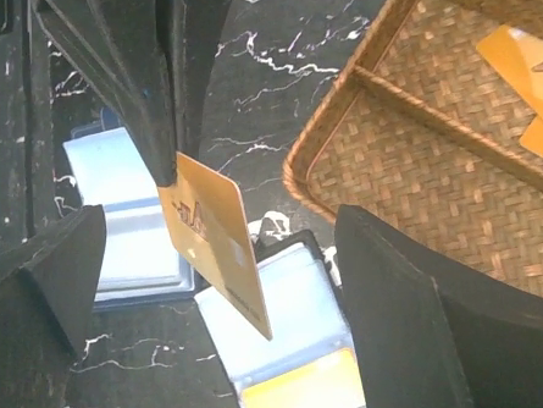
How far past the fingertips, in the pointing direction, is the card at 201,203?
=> About 19 mm.
